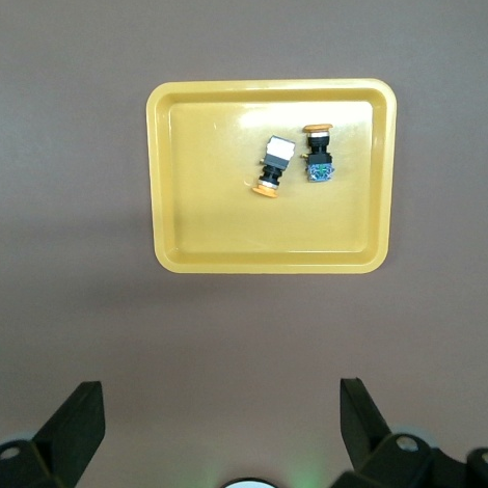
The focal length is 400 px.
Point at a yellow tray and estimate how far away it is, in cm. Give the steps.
Location: (210, 129)
Edges: (151, 175), (391, 175)
Apparent size = 391 - 151 = 240 px
True size ~ 33.1 cm
Depth = focal length * true size / apparent size = 400 * 33.1 / 240 = 55.2 cm
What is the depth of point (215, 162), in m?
0.575
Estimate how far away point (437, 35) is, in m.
0.522
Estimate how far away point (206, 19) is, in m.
0.533
